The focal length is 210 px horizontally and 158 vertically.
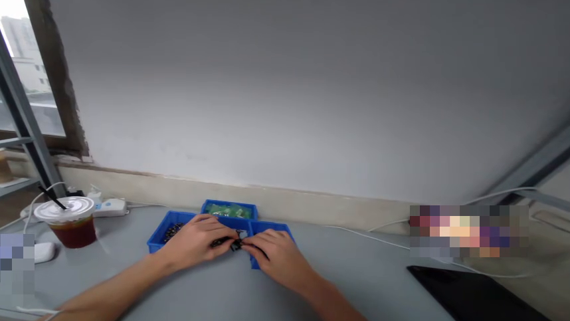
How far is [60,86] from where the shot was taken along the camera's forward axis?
395 mm

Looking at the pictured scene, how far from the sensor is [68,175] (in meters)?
0.456

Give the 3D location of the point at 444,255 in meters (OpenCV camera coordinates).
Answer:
(0.362, 0.310, 0.612)

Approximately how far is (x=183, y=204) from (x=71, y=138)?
386 millimetres

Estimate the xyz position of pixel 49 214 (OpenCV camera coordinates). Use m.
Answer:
(-0.424, 0.122, 0.258)

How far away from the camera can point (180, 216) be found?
1.500ft

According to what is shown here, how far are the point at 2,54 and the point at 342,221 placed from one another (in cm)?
95.1

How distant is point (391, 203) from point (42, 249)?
84.8 centimetres

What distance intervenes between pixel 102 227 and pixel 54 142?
1.110 ft

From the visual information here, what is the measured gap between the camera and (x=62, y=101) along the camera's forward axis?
15.94 inches

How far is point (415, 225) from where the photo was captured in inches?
24.87

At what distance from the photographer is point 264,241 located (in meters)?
0.346

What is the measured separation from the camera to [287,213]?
611 mm

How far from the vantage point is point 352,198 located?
2.088 ft

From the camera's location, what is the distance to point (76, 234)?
0.957 ft

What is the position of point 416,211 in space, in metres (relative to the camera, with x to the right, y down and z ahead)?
(0.310, 0.180, 0.644)
